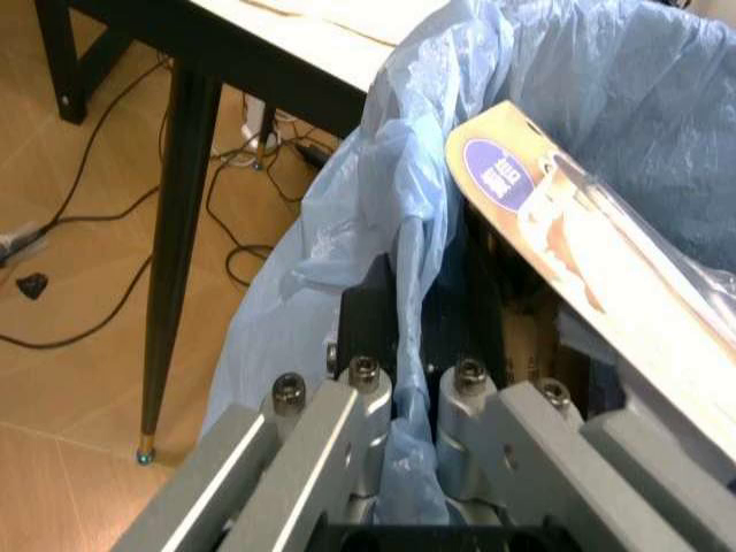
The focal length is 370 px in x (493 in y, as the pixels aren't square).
* **3D distance between point (146, 378) and point (58, 420) (cm):** 31.6
* **farther item, point (235, 286) vs point (373, 51):** point (235, 286)
* **depth to point (542, 40) (cm):** 16.5
* **depth to point (146, 378) (cm):** 60.3
* **point (31, 353) z-depth (cm):** 78.4
* **range offset point (162, 79) behind point (58, 420) (cm):** 53.9
* **point (542, 40) distance from point (31, 353) (cm):** 101.8
